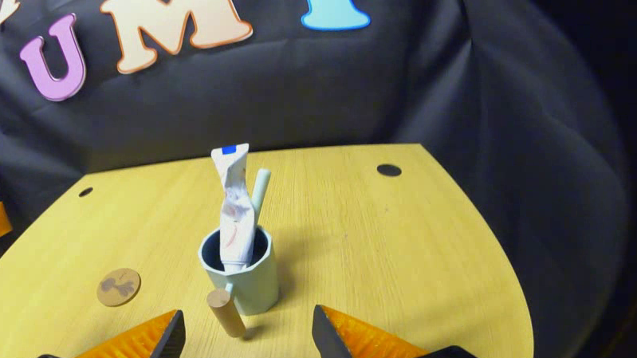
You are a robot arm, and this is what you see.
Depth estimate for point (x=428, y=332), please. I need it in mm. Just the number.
228

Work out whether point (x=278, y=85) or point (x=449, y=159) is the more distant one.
point (x=449, y=159)

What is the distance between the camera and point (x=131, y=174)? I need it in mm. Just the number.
650

